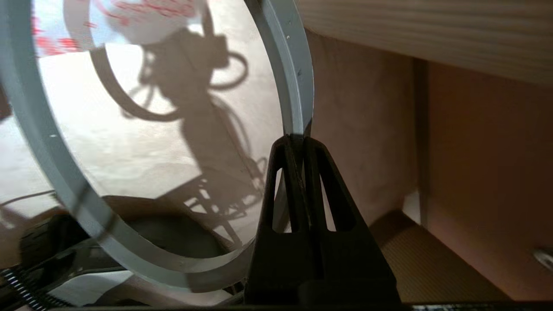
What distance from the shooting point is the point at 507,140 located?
62.4cm

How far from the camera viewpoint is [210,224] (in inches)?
30.63

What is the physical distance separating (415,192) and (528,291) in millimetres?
418

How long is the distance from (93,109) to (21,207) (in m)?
0.265

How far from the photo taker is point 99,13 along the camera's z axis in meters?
0.478

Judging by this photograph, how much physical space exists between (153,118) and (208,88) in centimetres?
13.7

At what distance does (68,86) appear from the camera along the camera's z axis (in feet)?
1.722

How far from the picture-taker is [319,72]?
2.279ft

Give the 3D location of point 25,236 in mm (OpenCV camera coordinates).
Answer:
(-477, 152, 526)

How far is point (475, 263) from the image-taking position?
0.973m

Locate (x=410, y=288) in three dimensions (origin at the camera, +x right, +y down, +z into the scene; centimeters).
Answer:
(39.2, 38.6, 80.5)

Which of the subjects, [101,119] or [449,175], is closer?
[101,119]

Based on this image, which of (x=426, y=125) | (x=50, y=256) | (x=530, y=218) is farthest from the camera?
(x=426, y=125)

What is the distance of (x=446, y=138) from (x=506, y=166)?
17.9cm

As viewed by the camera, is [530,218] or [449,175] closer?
[530,218]

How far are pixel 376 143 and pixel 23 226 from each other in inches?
36.33

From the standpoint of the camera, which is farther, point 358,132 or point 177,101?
point 358,132

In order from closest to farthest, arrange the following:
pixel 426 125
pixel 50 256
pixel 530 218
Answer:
pixel 50 256
pixel 530 218
pixel 426 125

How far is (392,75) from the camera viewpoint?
30.83 inches

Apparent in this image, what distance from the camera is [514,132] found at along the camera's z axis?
597 mm

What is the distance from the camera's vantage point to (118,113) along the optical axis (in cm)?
57.9

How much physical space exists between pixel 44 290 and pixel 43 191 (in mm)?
256

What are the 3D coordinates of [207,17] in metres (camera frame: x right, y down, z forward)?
(-0.139, -0.282, 0.557)
